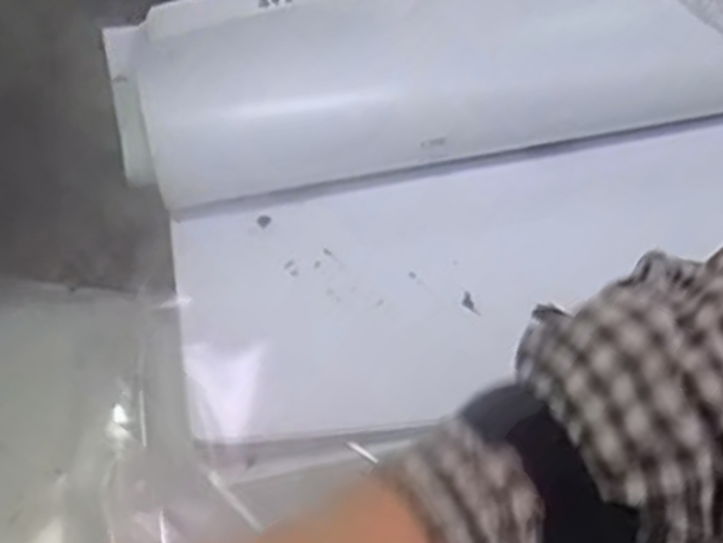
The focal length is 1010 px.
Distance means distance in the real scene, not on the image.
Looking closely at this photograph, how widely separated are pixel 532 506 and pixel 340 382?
27.7 centimetres

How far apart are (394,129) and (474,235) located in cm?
8.2

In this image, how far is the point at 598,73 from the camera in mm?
642

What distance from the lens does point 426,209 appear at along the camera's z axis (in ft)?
1.984

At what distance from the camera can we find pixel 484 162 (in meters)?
0.629

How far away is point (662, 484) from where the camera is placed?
31.5 cm

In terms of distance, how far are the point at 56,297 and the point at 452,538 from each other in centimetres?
37.0

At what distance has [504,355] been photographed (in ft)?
1.863

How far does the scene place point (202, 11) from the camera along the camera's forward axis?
70.2 centimetres

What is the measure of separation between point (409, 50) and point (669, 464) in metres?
0.372

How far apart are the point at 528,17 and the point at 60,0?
365 mm

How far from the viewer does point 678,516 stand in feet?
1.045

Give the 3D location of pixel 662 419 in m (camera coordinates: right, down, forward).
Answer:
(0.093, 0.046, 0.309)

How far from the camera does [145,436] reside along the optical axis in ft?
1.478

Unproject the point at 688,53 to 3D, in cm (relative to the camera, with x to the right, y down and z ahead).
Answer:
(21.2, -14.1, 65.5)

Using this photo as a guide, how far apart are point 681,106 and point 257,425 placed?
0.340 m

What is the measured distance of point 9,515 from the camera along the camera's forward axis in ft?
1.657

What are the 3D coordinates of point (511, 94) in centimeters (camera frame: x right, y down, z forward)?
(9.4, -11.1, 63.2)
